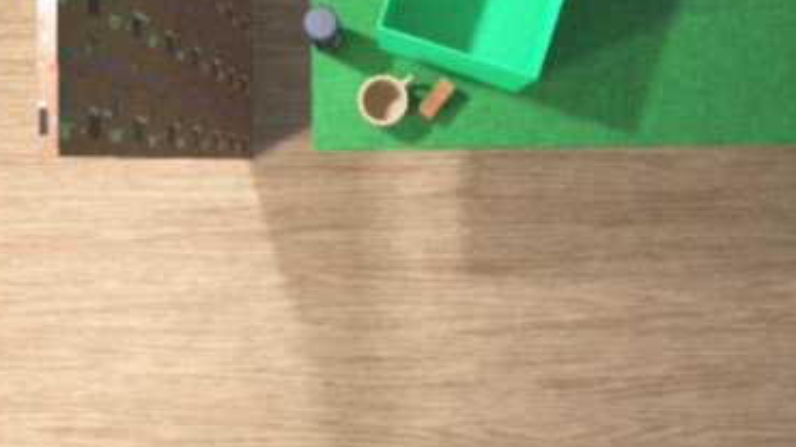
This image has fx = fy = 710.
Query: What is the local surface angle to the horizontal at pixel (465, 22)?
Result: 0°
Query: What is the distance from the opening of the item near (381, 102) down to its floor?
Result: 64 mm
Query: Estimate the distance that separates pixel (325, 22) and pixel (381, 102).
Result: 186 mm
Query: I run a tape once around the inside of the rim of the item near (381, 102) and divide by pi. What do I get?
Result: 66 mm
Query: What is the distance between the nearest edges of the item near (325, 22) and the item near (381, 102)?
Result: 75 mm
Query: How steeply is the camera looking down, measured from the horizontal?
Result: 85°
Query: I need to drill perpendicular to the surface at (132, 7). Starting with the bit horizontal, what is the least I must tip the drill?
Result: 0°
